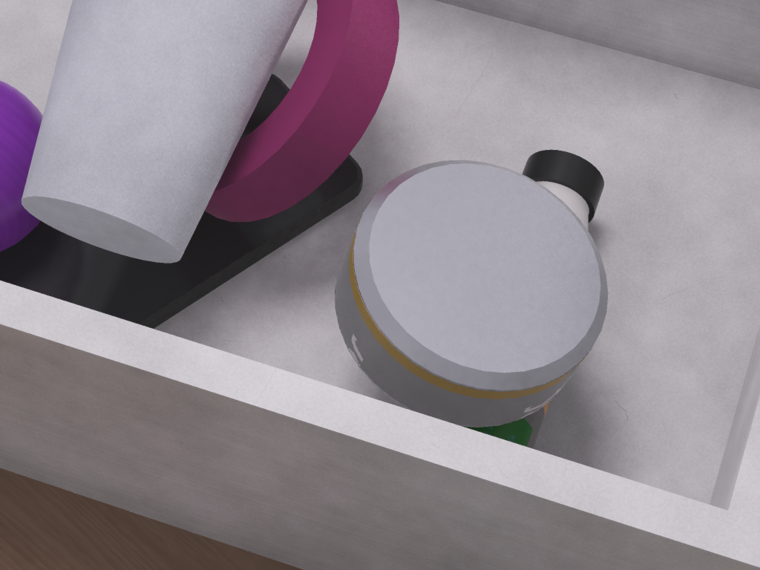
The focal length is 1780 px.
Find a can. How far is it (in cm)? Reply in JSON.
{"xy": [470, 293], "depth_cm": 56.1}
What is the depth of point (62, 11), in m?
0.725
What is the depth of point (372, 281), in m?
0.554
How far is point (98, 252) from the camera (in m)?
0.658
